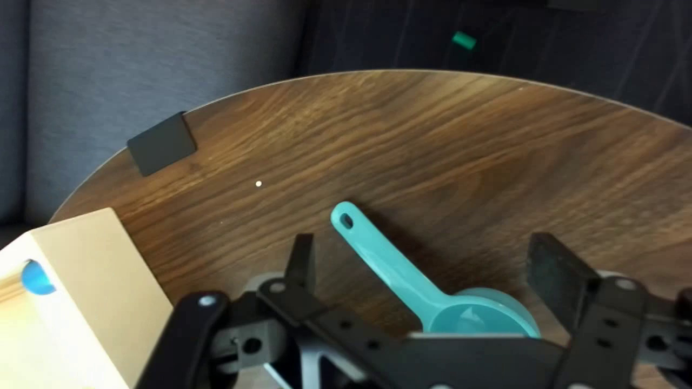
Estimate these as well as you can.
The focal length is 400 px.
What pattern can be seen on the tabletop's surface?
The tabletop has a brown wood-grain pattern with darker streaks.

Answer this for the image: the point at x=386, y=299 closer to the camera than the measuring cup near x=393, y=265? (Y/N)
N.

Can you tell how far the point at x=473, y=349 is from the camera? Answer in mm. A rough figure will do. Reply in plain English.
Relative to the camera, the point at x=473, y=349 sits at a depth of 92 mm.

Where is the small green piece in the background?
On the dark floor

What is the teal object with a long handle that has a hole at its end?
It is a measuring cup or scoop.

